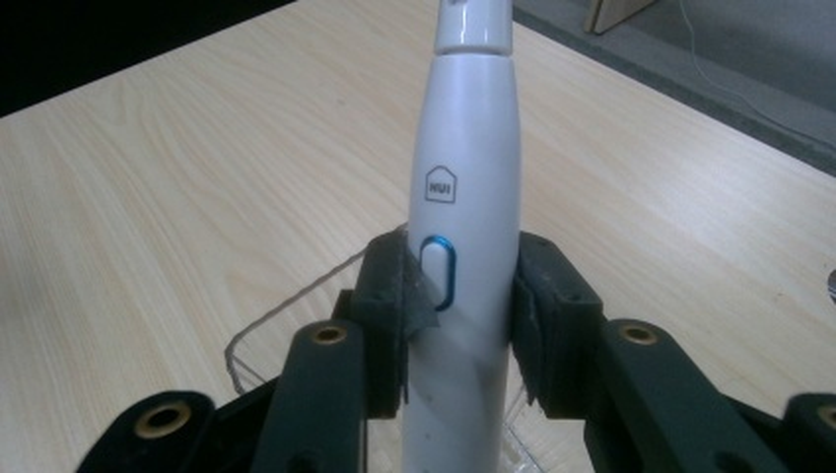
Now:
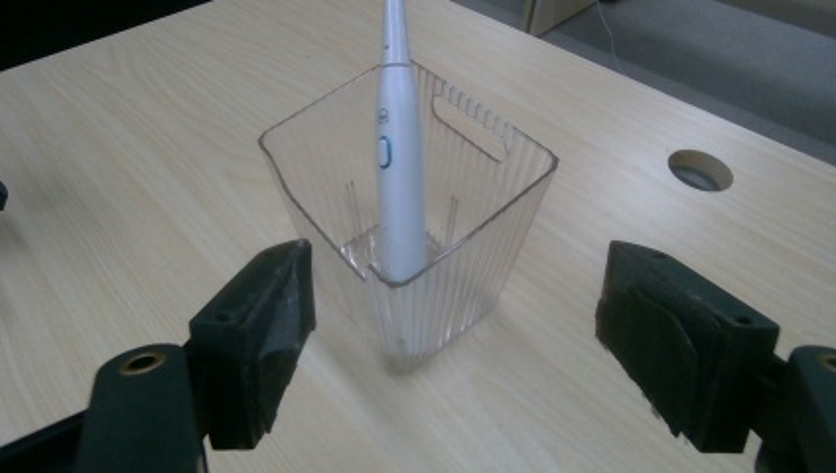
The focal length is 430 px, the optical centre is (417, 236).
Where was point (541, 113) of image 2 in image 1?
[638, 195]
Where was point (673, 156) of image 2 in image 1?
[834, 273]
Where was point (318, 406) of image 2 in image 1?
out of view
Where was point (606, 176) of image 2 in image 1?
[735, 306]
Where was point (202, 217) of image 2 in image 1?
[192, 343]
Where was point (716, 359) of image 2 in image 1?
on the gripper
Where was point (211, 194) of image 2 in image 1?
[207, 306]
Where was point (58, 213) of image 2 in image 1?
[24, 325]
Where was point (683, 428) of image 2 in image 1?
on the gripper
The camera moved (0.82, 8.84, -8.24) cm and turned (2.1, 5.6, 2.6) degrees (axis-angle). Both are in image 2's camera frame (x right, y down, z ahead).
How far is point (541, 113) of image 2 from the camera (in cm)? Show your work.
Same point in image 1: (638, 195)
Lens distortion: small
With the camera's turn undone = (638, 195) rotated by (-2.1, -5.6, -2.6) degrees = (585, 204)
Parallax in y = 204 − 113 = 91 px
Pixels from centre = 204 − 236 = -32 px
Depth = (focal length × move down − pixels from centre × move ahead) / parallax = (430 × 8.84 − (-32) × (-8.24)) / 91 = (3801.2 − 263.68) / 91 = 3537.52 / 91 = 38.9 cm
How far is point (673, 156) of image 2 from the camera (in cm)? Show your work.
Same point in image 1: (834, 273)
Lens distortion: small
With the camera's turn undone = (834, 273) rotated by (-2.1, -5.6, -2.6) degrees = (762, 269)
Parallax in y = 269 − 156 = 113 px
Pixels from centre = 269 − 236 = 33 px
Depth = (focal length × move down − pixels from centre × move ahead) / parallax = (430 × 8.84 − 33 × (-8.24)) / 113 = (3801.2 − (-271.92)) / 113 = 4073.12 / 113 = 36.0 cm
